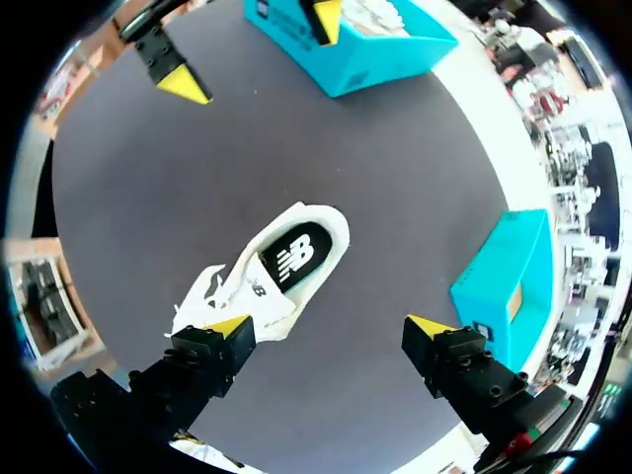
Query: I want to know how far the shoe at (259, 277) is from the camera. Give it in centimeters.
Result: Around 17.2 cm.
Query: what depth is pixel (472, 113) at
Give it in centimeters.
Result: Around 35.4 cm.
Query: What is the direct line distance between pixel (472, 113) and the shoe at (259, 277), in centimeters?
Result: Around 58.2 cm.
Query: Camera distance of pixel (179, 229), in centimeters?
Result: Around 23.8 cm.
